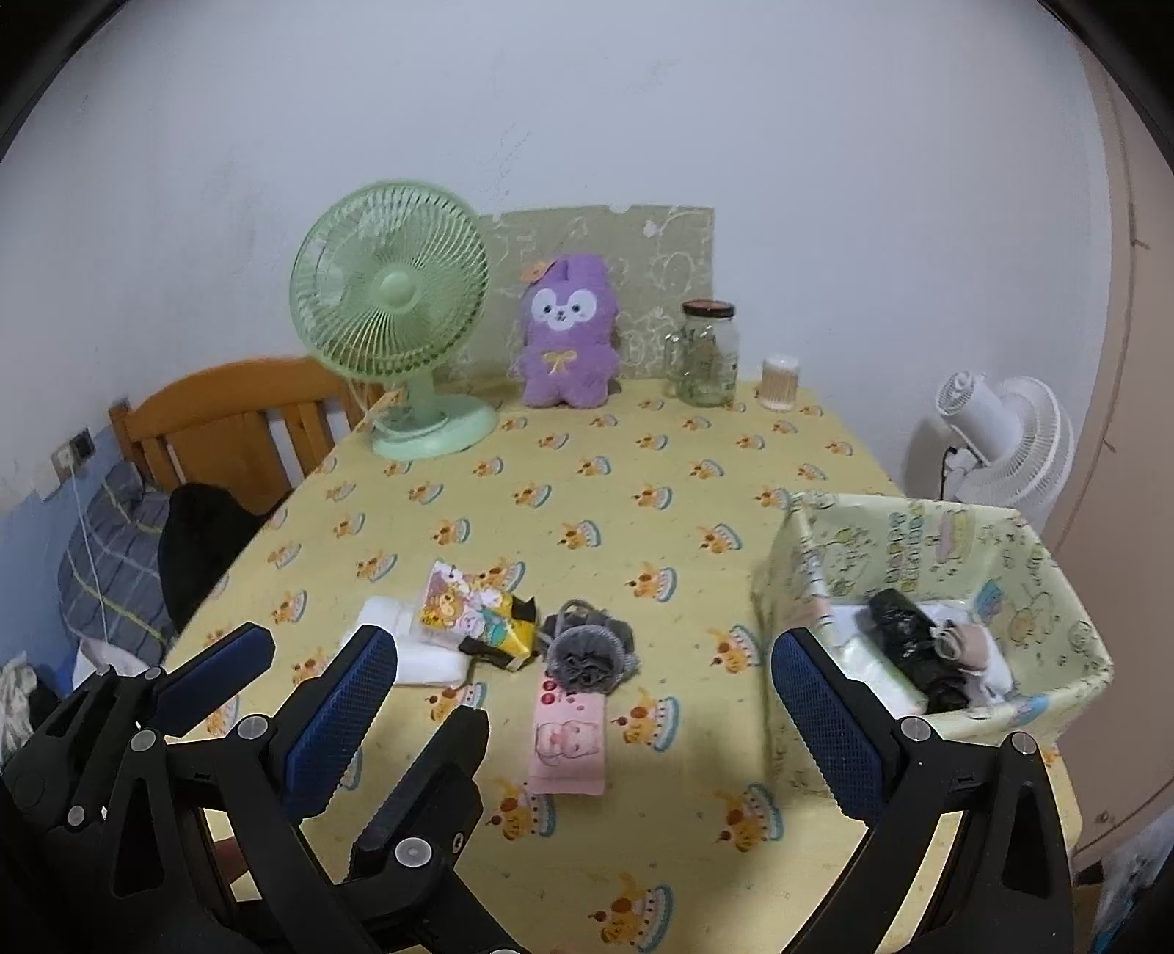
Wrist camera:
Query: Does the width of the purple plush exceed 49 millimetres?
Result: yep
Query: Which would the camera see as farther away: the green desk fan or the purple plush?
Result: the purple plush
